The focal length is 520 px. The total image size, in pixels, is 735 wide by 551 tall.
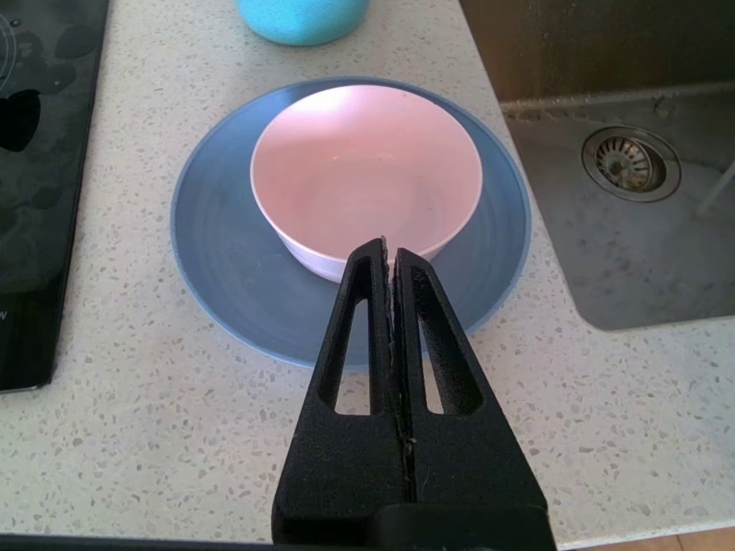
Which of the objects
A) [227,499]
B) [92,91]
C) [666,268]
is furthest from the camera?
[666,268]

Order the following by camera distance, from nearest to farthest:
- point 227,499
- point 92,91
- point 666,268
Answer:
point 227,499 < point 92,91 < point 666,268

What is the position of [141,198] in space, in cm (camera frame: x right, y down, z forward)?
(-13.2, -4.5, 29.3)

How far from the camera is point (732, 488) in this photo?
24.7cm

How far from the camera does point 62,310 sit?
0.254 metres

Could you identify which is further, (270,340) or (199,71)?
(199,71)

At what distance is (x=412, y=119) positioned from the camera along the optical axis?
0.957 ft

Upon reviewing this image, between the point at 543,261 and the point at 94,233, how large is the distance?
25.7 cm

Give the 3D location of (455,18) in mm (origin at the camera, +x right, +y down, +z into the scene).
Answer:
(68, -199, 405)

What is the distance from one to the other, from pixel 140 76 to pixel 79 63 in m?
0.042

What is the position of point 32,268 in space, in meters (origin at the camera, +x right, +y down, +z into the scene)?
(-0.177, -0.004, 0.260)

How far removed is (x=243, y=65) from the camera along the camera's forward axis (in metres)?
0.358

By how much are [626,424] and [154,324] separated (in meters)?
0.242

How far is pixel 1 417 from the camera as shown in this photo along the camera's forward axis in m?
0.229

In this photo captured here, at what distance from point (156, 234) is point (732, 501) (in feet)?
1.035

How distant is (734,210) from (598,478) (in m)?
0.483

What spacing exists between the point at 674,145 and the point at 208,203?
58.7 cm

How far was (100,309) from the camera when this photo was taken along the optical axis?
0.847 ft

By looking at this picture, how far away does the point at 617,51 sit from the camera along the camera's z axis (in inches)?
23.72

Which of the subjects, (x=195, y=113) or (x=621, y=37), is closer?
(x=195, y=113)

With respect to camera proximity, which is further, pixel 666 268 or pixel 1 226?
pixel 666 268

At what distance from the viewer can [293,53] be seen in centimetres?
36.9

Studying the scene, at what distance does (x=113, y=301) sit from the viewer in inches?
10.28
